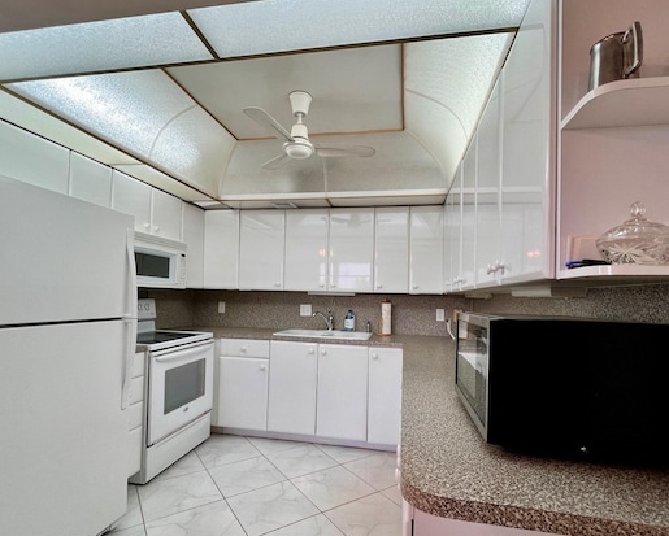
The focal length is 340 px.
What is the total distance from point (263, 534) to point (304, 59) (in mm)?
2429

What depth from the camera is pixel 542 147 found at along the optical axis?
0.80 meters

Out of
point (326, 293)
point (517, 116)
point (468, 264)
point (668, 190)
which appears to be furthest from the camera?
point (326, 293)

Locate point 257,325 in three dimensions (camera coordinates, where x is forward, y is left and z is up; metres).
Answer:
(3.47, 0.75, -0.59)

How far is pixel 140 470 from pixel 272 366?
3.48 feet

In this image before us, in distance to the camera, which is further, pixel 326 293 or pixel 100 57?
pixel 326 293

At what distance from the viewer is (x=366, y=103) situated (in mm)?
2200

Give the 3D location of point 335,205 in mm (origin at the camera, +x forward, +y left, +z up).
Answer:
(3053, -33, 544)

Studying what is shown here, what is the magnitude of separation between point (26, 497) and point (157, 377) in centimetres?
95

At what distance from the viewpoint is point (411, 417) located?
1.00 m

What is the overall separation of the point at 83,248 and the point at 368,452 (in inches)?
89.3

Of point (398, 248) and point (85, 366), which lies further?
point (398, 248)

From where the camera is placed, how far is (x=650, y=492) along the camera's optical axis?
0.55 m

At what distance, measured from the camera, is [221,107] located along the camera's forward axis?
2.37 metres

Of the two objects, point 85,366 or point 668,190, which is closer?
point 668,190

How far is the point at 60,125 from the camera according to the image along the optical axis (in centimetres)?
195

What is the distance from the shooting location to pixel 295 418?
2745mm

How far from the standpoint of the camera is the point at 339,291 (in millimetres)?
3029

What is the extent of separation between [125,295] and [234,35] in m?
1.33

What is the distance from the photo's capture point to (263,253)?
3226 millimetres

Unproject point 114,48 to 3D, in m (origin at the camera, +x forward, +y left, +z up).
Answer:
(1.50, 0.87, 0.88)

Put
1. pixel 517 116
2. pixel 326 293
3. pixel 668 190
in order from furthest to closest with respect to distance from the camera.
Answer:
1. pixel 326 293
2. pixel 517 116
3. pixel 668 190

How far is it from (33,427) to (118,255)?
804mm
